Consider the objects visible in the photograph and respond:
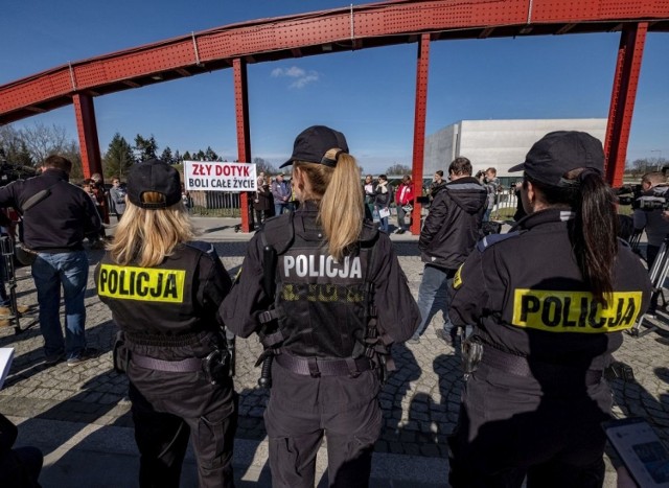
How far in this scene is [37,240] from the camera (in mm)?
3410

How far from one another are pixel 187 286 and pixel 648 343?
17.3ft

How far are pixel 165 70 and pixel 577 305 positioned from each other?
12.9 metres

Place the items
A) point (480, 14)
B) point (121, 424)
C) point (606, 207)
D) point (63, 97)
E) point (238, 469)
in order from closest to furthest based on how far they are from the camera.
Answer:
point (606, 207) < point (238, 469) < point (121, 424) < point (480, 14) < point (63, 97)

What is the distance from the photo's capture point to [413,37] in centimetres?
1023

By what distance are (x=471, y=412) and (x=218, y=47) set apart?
40.1 feet

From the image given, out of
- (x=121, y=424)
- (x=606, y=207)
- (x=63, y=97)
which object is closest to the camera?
(x=606, y=207)

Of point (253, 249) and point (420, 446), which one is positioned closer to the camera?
point (253, 249)

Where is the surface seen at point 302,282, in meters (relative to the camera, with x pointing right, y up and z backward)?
(-0.14, -0.17, -1.55)

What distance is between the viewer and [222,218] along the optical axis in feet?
54.5

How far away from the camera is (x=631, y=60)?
30.8 feet

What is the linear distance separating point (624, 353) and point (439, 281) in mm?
2265

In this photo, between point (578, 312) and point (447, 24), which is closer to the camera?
point (578, 312)

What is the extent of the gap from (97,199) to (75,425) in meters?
10.6

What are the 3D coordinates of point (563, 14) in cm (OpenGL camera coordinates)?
(600, 601, -915)

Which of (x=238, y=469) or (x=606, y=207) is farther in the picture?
(x=238, y=469)

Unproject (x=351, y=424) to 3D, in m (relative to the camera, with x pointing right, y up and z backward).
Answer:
(0.08, -0.82, -1.58)

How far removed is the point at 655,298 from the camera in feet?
15.9

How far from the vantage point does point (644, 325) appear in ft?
15.6

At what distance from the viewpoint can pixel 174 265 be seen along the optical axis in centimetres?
175

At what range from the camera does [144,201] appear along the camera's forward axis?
5.74 feet

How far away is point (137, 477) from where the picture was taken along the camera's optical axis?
2316 mm

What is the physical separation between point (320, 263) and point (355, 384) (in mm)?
590
